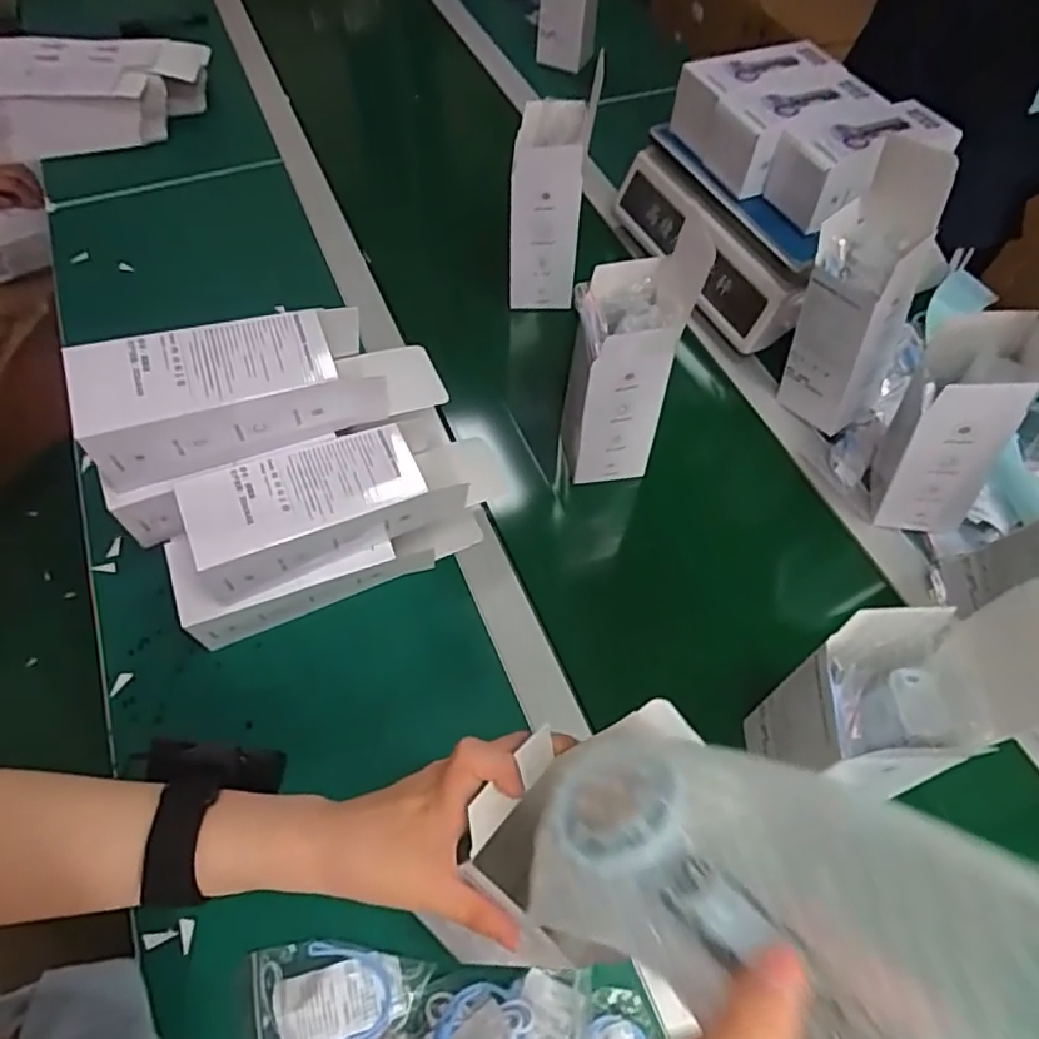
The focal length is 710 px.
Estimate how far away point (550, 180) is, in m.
0.714
